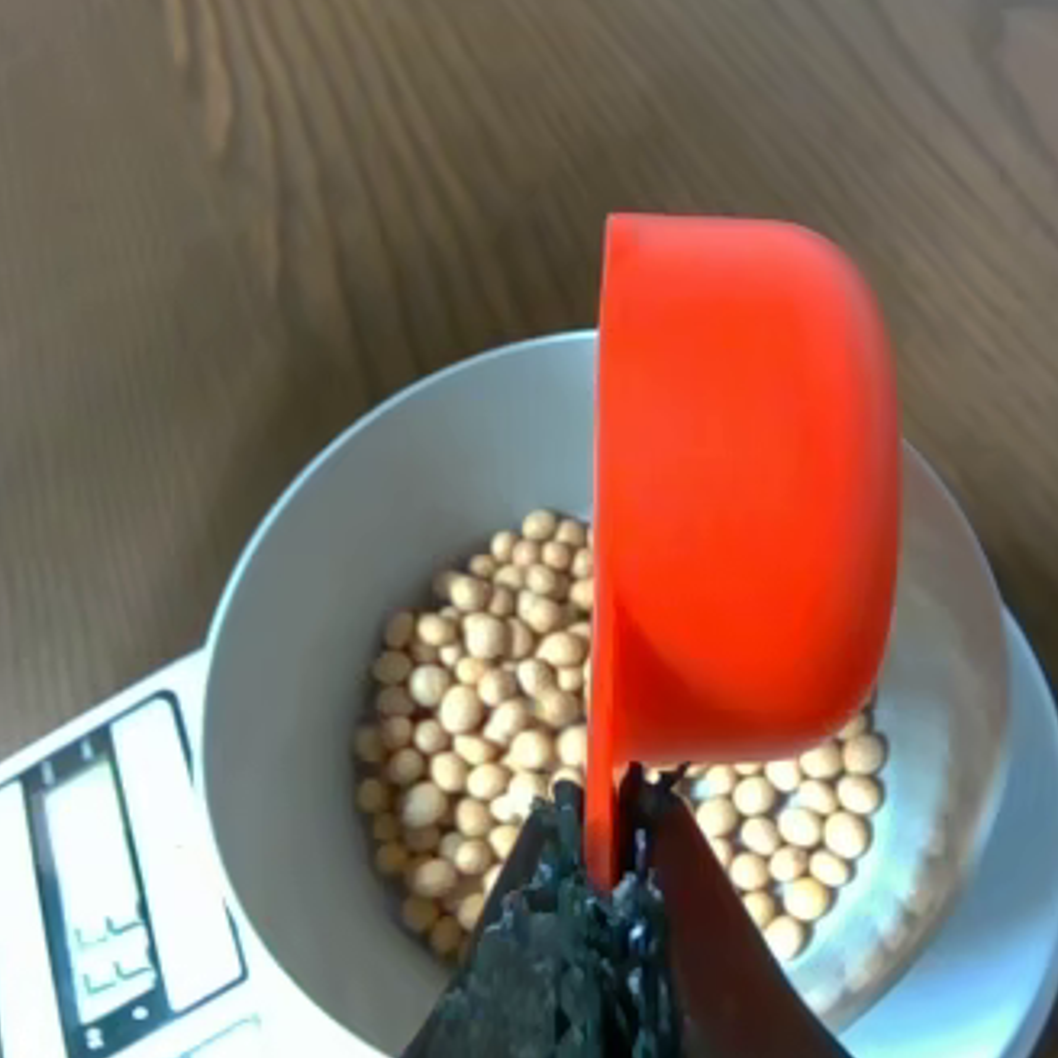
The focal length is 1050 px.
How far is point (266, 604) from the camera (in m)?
0.173
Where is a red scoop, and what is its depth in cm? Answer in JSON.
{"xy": [749, 446], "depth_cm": 9.7}
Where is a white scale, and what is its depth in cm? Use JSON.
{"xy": [130, 998], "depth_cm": 20.4}
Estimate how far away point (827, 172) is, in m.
0.310
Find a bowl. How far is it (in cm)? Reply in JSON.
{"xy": [469, 453], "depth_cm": 19.3}
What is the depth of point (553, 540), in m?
0.207
